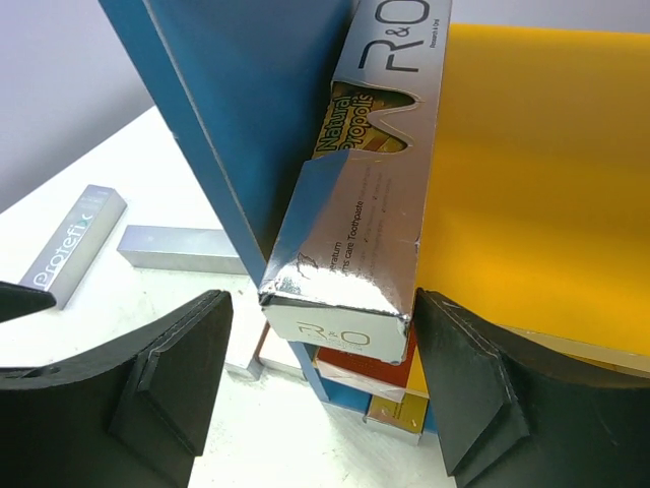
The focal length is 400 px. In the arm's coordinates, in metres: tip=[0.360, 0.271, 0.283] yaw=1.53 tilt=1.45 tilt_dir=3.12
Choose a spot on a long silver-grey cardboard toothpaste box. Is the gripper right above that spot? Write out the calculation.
Long silver-grey cardboard toothpaste box: at (337, 289)
Spot straight below the gripper: (314, 292)
Gap right in the image ≈ 0.011 m
Gap up in the image ≈ -0.015 m
Image right, in the arm's axes = (cos(yaw), sin(yaw)) = (cos(1.53), sin(1.53)) = (0.041, 0.999)
Image up, in the arm's axes = (-sin(yaw), cos(yaw)) = (-0.999, 0.041)
Move = gap right × image right + gap up × image up = 0.011 × (0.041, 0.999) + (-0.015) × (-0.999, 0.041) = (0.015, 0.010) m
Goal = tip + move = (0.360, 0.271) + (0.015, 0.010) = (0.375, 0.281) m
Distance to move = √(0.015² + 0.010²) = 0.018 m
Lined up (within 0.02 m)? 0.018 < 0.02, so yes
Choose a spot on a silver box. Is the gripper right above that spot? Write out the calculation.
Silver box: at (156, 248)
Spot straight below the gripper: (314, 292)
Gap right in the image ≈ -0.219 m
Gap up in the image ≈ 0.185 m
Image right, in the arm's axes = (cos(yaw), sin(yaw)) = (cos(1.53), sin(1.53)) = (0.041, 0.999)
Image up, in the arm's axes = (-sin(yaw), cos(yaw)) = (-0.999, 0.041)
Move = gap right × image right + gap up × image up = -0.219 × (0.041, 0.999) + 0.185 × (-0.999, 0.041) = (-0.194, -0.211) m
Goal = tip + move = (0.360, 0.271) + (-0.194, -0.211) = (0.166, 0.060) m
Distance to move = √((-0.194)² + (-0.211)²) = 0.287 m
Lined up (within 0.02 m)? 0.287 ≥ 0.02, so no
